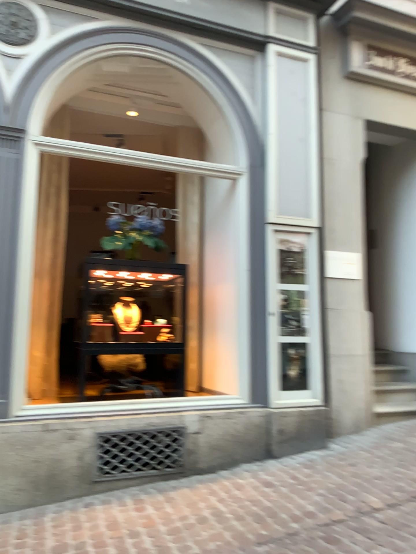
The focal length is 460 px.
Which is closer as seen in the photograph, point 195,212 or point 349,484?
point 349,484

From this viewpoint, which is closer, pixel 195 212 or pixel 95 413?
pixel 95 413

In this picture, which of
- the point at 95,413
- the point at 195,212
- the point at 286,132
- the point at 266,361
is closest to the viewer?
the point at 95,413

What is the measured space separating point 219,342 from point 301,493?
5.05 ft

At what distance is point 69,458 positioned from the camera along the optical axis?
10.6ft

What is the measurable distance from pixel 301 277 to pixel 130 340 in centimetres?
168

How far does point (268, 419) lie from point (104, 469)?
1.36 m

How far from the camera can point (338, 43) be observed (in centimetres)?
436

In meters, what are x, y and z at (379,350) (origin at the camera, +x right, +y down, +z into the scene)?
(1.68, 0.78, 4.48)

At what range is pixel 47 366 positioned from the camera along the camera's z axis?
409 centimetres

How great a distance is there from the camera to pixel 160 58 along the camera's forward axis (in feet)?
12.5

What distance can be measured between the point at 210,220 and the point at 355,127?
1673 millimetres

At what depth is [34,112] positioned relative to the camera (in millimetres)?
3490

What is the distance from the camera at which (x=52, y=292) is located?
413 centimetres

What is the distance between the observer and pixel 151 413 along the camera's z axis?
3504mm

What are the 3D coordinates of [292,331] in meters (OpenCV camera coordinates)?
(0.79, 0.56, 4.23)

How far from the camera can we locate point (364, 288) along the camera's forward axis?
4535 millimetres

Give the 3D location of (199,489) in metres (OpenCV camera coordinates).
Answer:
(-0.06, 1.54, 3.23)

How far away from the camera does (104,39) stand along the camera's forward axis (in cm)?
377

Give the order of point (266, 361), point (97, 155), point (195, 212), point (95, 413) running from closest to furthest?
1. point (95, 413)
2. point (97, 155)
3. point (266, 361)
4. point (195, 212)

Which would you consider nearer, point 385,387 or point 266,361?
point 266,361

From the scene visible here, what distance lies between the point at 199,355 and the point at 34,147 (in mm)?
2325

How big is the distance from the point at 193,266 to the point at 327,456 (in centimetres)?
206
